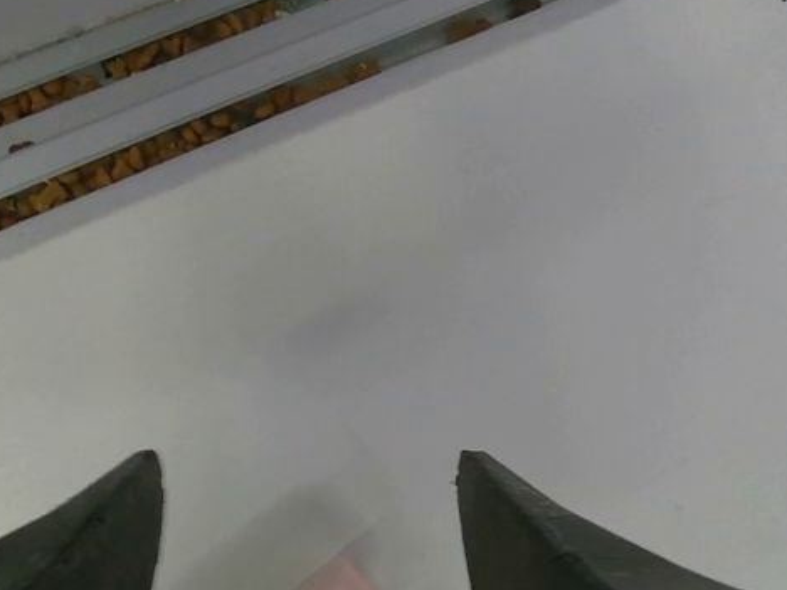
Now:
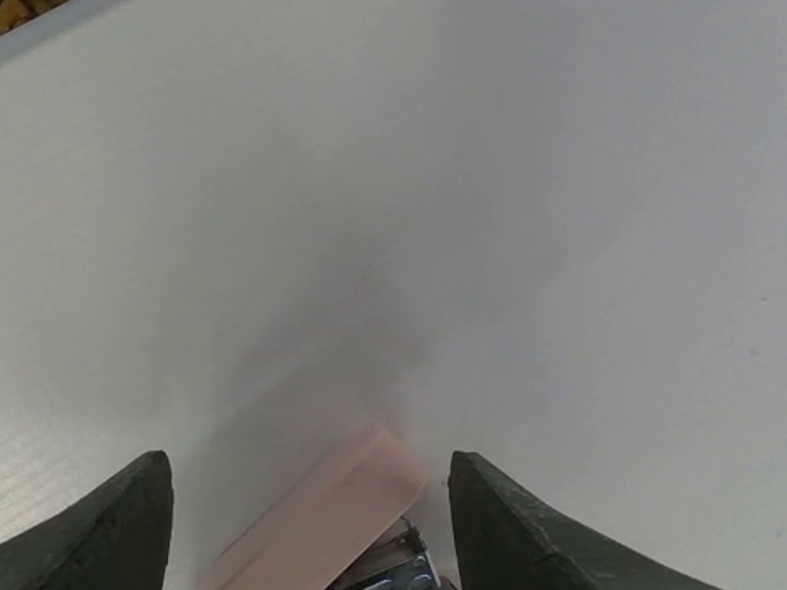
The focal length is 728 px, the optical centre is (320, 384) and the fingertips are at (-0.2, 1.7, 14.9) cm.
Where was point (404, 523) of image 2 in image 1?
out of view
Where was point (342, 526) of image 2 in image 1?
out of view
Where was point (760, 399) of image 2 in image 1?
[685, 550]
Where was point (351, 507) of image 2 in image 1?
out of view
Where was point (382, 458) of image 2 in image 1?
out of view
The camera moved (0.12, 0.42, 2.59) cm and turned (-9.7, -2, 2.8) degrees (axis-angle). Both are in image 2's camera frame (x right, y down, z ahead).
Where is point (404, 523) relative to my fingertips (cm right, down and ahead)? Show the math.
Match in image 1: out of view, so can't triangulate
Estimated depth ~ 16.1 cm
Right of the camera = (x - centre x) * depth / focal length = (404 - 320) * 16.1 / 728 = 1.9 cm
Down from the camera = (y - centre y) * depth / focal length = (523 - 384) * 16.1 / 728 = 3.1 cm
Offset = (right, down, depth) - fingertips = (1.9, 3.1, 16.1) - (-0.2, 1.7, 14.9) = (2.1, 1.4, 1.2) cm
If I closed now, would that point be between the fingertips? maybe
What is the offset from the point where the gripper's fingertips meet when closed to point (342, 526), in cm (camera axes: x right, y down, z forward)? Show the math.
Match in image 1: out of view, so can't triangulate
Estimated depth ~ 15.1 cm
Right of the camera = (x - centre x) * depth / focal length = (342 - 320) * 15.1 / 728 = 0.5 cm
Down from the camera = (y - centre y) * depth / focal length = (526 - 384) * 15.1 / 728 = 2.9 cm
Offset = (right, down, depth) - fingertips = (0.5, 2.9, 15.1) - (-0.2, 1.7, 14.9) = (0.7, 1.2, 0.2) cm
If I closed now, would that point be between the fingertips? yes
